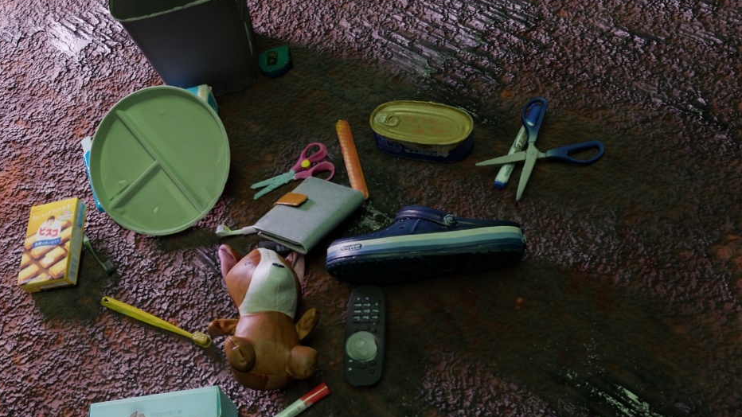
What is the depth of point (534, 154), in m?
0.99
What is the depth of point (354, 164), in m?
1.07
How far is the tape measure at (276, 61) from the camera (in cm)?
122.7
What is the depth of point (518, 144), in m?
1.01
